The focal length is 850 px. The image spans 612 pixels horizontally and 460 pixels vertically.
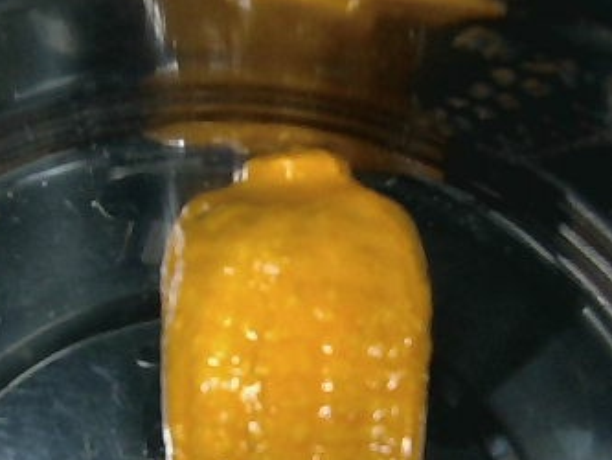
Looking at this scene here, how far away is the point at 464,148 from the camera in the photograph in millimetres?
174

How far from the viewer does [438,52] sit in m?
0.15

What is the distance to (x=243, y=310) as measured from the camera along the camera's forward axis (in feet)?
0.42

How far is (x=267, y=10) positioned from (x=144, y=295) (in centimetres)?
7.1

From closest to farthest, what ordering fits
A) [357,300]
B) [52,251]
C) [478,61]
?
[357,300] < [478,61] < [52,251]

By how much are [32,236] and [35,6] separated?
0.06 meters

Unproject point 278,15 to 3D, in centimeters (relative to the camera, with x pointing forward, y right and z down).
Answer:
(14.6, -0.5, -3.6)

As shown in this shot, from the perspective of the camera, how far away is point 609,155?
161 mm

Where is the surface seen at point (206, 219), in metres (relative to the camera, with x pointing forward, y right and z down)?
(0.134, -0.016, -0.002)

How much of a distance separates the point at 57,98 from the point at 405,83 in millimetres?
66

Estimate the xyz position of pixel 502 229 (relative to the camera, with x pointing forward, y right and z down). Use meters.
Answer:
(0.182, 0.040, 0.000)

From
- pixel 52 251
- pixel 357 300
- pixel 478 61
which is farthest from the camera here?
pixel 52 251

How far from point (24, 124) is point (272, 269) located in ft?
0.22

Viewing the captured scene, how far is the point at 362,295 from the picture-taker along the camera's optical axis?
13.0cm

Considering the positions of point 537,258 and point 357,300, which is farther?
point 537,258

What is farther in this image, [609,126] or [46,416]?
[46,416]

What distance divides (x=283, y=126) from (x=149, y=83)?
0.095 feet

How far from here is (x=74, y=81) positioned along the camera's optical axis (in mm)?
159

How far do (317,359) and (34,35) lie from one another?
0.07 metres

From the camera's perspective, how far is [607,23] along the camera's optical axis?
5.46 inches

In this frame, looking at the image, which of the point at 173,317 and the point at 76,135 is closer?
the point at 173,317

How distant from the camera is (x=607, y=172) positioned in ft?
0.54

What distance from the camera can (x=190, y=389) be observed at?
0.416 ft
